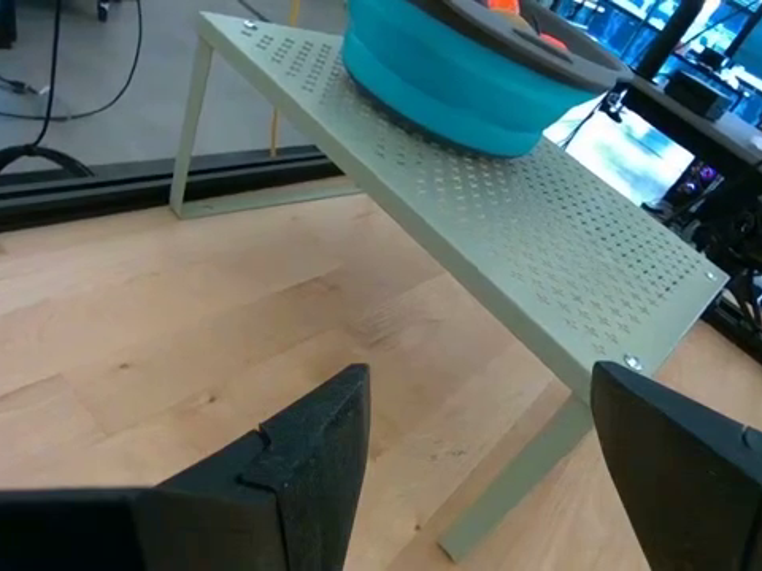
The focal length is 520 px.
> left or right to line up w/ the stand at 554,206?
Right
> How far does the TCP still need to travel forward to reach the level of the stand at 554,206?
0.213 m
